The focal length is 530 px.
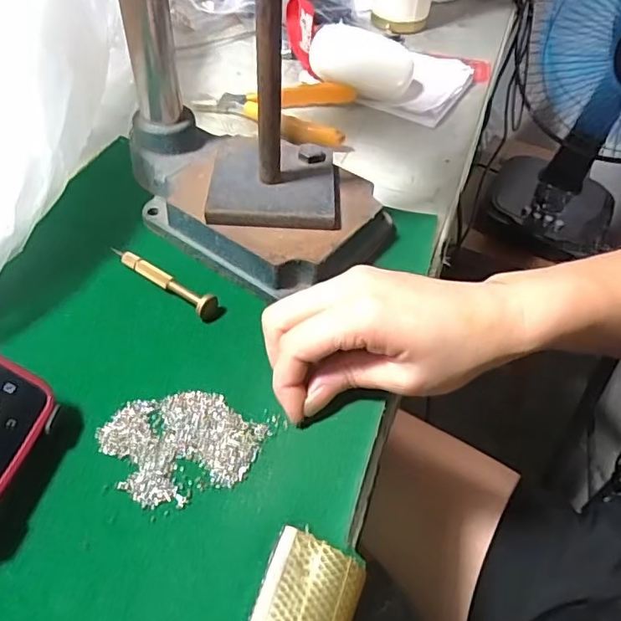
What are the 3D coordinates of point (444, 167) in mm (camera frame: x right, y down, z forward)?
(110, -117, 434)

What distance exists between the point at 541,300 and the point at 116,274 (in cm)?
25.2

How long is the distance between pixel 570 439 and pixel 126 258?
1.014 meters

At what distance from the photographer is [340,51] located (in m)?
0.477

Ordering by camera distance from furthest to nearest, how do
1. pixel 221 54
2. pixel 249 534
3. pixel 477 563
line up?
pixel 221 54, pixel 477 563, pixel 249 534

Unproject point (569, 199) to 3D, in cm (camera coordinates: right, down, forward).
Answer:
(43.8, -18.8, 89.5)

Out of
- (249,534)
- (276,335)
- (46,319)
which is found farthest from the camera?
(46,319)

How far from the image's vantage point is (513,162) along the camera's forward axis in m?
0.981

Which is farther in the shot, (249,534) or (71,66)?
(71,66)

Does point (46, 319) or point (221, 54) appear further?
point (221, 54)

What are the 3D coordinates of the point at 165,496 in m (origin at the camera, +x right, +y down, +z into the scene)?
(-0.068, 0.087, 0.248)

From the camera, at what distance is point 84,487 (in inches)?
9.79

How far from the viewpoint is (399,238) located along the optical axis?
371 millimetres

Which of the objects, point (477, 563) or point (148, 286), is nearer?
point (148, 286)

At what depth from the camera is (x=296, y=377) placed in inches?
10.25

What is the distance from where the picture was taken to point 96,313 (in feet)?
1.041

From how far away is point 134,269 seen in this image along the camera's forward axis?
338mm

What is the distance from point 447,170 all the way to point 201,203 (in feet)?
0.696

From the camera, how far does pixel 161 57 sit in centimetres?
34.3

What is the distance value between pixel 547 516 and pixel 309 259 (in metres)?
0.299

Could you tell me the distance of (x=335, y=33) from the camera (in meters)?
0.480

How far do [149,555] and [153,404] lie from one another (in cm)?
7.5

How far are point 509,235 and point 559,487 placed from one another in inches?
21.50
